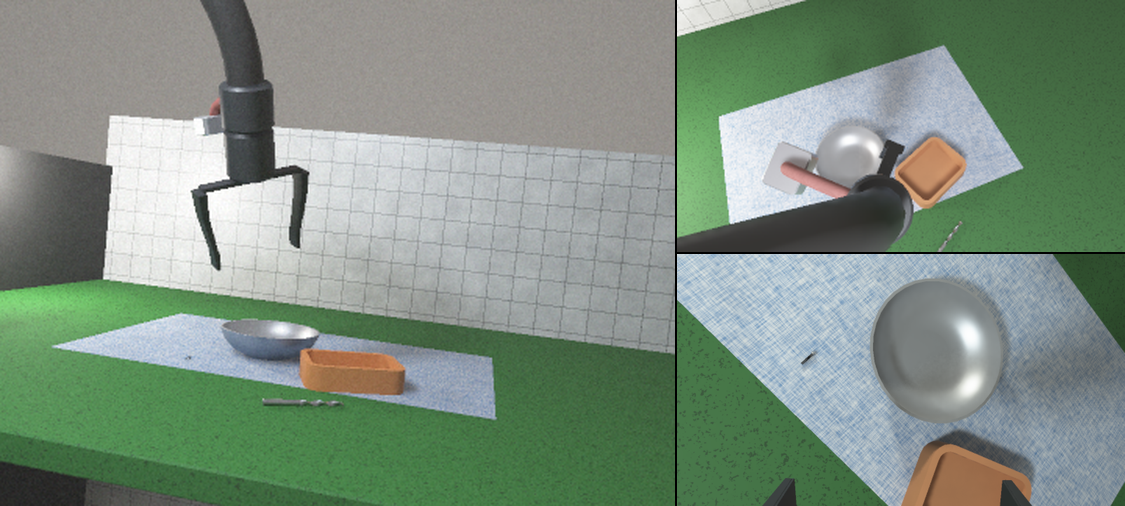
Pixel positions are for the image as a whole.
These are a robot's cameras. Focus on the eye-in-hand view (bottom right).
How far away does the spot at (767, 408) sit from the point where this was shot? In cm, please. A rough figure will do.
29 cm.
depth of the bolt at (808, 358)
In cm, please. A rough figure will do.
30 cm.
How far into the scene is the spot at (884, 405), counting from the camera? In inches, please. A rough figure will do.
13 in.
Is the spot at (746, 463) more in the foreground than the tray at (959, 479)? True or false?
True.
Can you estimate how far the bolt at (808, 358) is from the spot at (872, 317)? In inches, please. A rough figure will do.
3 in.
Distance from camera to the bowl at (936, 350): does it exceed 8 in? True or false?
True.
